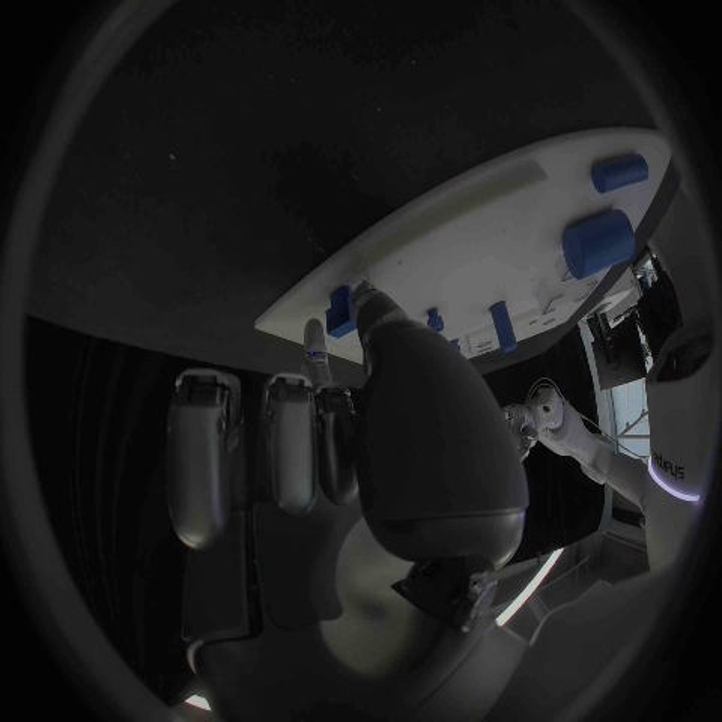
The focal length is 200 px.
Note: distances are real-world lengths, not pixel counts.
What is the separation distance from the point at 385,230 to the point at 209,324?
169mm

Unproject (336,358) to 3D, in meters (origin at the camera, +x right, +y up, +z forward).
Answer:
(-0.027, 0.001, 0.276)

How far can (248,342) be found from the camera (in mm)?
204

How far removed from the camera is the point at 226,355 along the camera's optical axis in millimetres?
223

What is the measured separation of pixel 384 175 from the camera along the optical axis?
82 millimetres

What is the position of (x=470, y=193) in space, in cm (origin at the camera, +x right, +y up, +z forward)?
(5.7, 6.7, 7.9)

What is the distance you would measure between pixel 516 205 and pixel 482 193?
19 mm

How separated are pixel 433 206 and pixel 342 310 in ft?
0.25

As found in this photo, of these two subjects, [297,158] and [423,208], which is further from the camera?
[423,208]

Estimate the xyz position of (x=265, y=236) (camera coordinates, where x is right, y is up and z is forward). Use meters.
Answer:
(-0.052, 0.057, 0.102)

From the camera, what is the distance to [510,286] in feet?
0.45

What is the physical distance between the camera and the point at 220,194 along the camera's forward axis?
0.07m

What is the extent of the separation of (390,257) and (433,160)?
0.05 m

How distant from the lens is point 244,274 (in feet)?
0.40

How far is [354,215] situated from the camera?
101 mm

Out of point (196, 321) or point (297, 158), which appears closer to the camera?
point (297, 158)

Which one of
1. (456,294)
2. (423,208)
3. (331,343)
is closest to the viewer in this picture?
(423,208)

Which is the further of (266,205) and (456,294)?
(456,294)

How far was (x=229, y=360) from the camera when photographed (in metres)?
0.24

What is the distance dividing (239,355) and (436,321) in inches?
8.88

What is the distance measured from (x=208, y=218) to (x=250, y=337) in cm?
12.9

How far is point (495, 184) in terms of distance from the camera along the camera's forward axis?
71 mm

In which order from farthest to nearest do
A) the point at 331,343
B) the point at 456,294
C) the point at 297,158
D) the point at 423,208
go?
the point at 331,343
the point at 456,294
the point at 423,208
the point at 297,158
